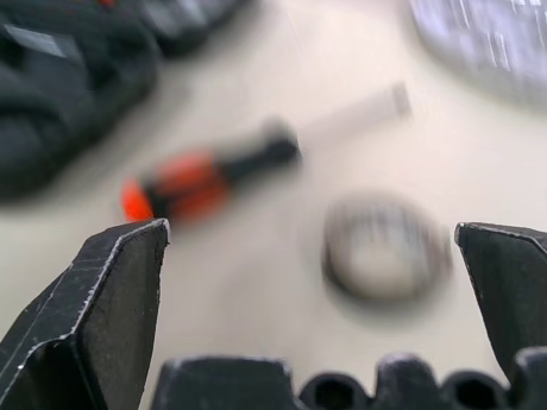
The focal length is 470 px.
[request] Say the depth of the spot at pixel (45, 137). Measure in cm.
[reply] 22.6 centimeters
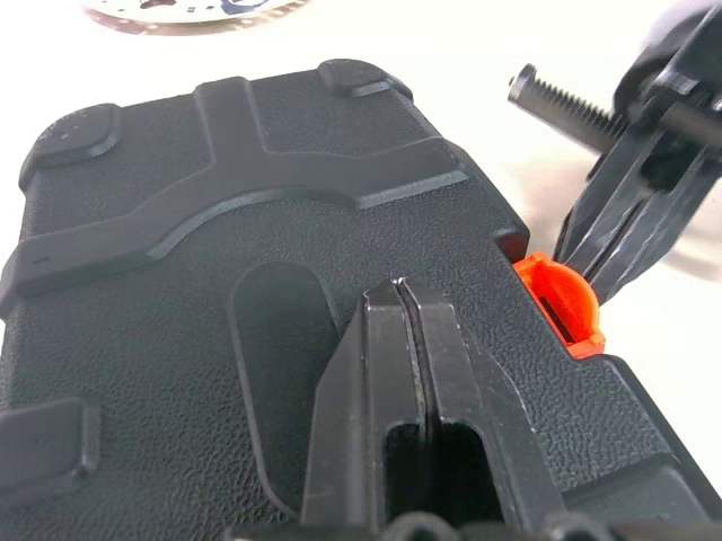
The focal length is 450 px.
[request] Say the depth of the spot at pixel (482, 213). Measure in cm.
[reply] 13.2 centimeters
